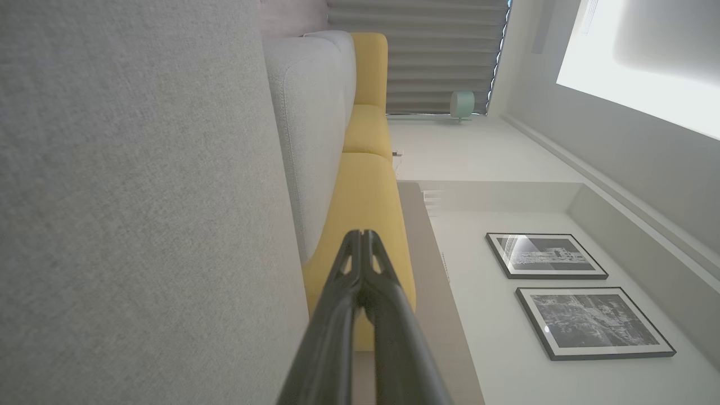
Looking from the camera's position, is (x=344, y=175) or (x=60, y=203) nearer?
(x=60, y=203)

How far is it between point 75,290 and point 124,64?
0.376 ft

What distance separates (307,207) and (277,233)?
14.07 inches

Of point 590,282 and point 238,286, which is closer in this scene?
point 238,286

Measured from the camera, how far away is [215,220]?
221 mm

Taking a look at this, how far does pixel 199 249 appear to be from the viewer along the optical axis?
203mm

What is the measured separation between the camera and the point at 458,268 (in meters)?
1.757

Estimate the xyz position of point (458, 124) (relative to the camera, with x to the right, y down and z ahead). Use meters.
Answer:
(1.196, -1.087, 3.326)

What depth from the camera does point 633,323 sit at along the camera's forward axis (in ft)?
4.470

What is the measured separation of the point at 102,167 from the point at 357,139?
1814mm

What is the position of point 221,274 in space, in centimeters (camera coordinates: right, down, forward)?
(-11.7, 5.2, 23.1)

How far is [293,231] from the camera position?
491mm

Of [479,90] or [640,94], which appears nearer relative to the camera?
[640,94]

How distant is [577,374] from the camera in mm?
1183

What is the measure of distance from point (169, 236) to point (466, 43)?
155.49 inches

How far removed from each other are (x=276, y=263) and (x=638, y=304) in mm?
2046

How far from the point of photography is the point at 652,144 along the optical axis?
70.10 inches

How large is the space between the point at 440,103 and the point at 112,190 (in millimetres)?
4001

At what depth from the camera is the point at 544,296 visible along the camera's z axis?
4.968 feet

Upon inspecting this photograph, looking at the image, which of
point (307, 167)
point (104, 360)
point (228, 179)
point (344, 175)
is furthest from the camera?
point (344, 175)

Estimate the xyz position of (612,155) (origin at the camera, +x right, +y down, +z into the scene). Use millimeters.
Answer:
(2002, -463, 2101)

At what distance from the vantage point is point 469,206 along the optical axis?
227.3cm

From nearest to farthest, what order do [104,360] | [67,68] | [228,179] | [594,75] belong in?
[67,68]
[104,360]
[228,179]
[594,75]
